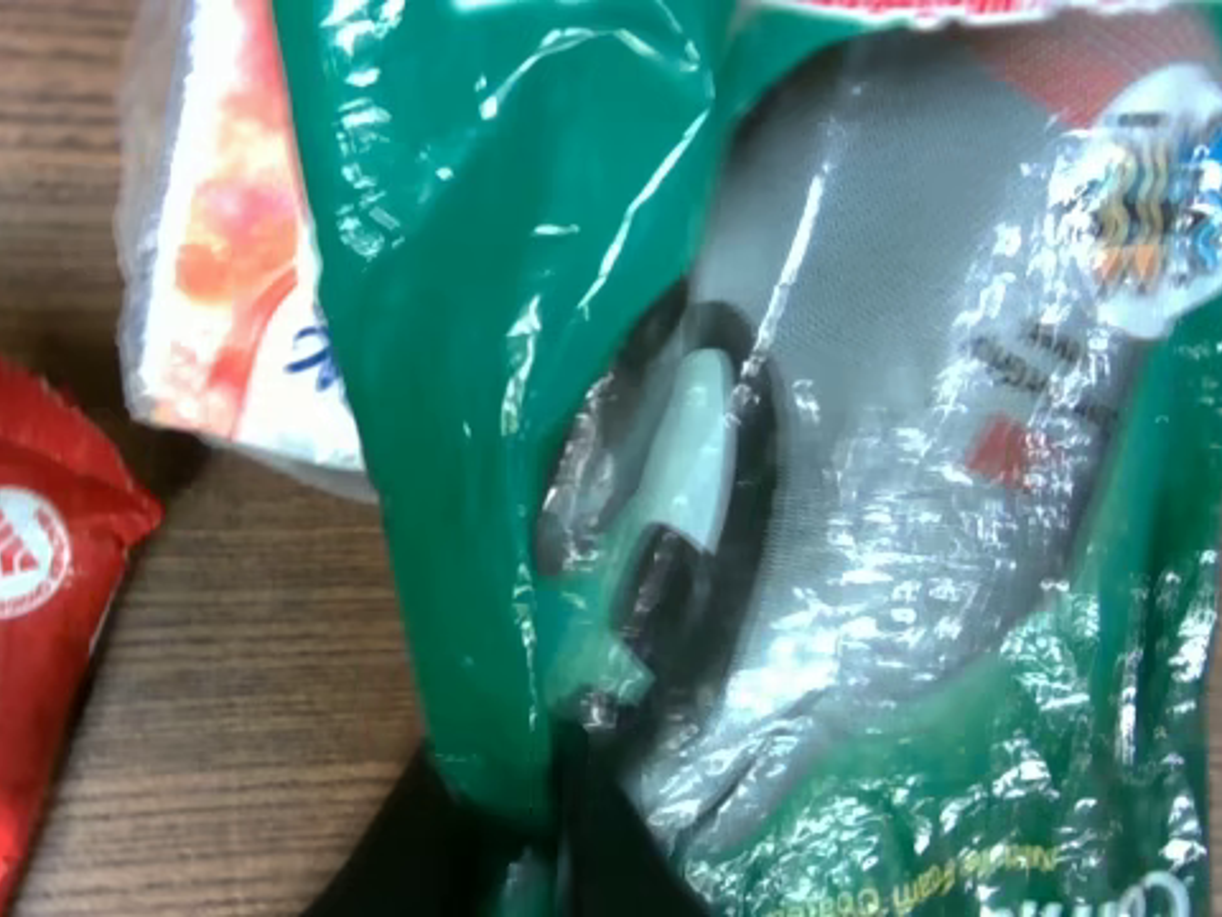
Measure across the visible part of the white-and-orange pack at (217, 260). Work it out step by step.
Physical size ≈ 1.9 cm
Edge pixels: (126, 280), (308, 241)
Size in the image = sqrt((308 - 126)^2 + (280 - 241)^2) = 186 px
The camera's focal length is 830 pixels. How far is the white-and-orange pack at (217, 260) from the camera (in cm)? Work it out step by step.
Distance = focal length * physical size / size in the image = 830 * 1.9 / 186 = 8.5 cm
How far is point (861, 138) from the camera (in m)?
0.114
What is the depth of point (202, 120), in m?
0.082
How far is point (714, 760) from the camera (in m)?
0.119
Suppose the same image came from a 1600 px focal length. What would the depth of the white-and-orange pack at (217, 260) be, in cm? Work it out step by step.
Distance = focal length * physical size / size in the image = 1600 * 1.9 / 186 = 16.3 cm
